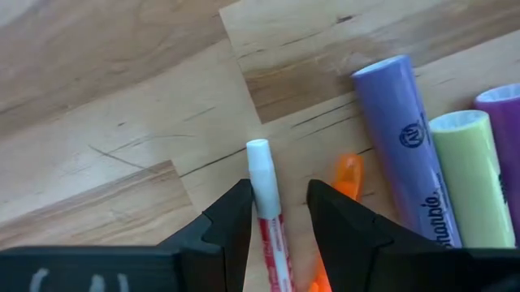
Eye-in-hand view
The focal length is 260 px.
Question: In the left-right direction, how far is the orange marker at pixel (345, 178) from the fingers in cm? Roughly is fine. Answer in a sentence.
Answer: The lateral shift required before the jaws line up with the orange marker at pixel (345, 178) is 2cm right.

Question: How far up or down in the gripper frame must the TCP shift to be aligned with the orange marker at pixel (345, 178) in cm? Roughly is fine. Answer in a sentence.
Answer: Measured in the wrist cam image, the orange marker at pixel (345, 178)'s vertical distance from the end effector's aim line is 1cm up.

